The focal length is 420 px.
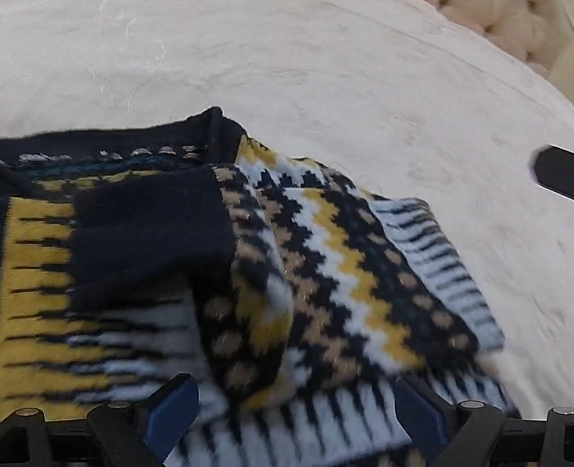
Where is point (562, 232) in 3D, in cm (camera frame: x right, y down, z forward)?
(32.0, -1.1, 42.0)

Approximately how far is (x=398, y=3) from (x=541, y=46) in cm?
53.0

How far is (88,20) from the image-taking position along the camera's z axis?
36.6cm

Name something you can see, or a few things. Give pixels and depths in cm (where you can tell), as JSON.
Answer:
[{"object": "patterned sweater", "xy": [121, 271]}, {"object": "bed", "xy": [246, 50], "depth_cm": 42.6}]

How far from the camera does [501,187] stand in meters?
0.43

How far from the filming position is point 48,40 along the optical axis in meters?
0.31

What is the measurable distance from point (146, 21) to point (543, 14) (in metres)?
1.10

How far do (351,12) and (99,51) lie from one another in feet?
1.80

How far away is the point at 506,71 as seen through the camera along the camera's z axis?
0.81 meters

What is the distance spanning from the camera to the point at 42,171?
0.663 feet

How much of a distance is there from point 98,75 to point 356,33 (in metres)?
0.49

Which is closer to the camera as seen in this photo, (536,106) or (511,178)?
(511,178)

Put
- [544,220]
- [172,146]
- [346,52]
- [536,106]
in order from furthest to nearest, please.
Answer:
[536,106], [346,52], [544,220], [172,146]

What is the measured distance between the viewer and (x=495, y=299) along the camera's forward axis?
0.27 m

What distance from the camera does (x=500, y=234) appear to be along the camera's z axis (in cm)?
34.6

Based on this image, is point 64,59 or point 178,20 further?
point 178,20

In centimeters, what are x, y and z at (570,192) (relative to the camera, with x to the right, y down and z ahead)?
(13.5, -2.4, 17.1)

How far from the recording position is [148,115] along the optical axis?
277 mm
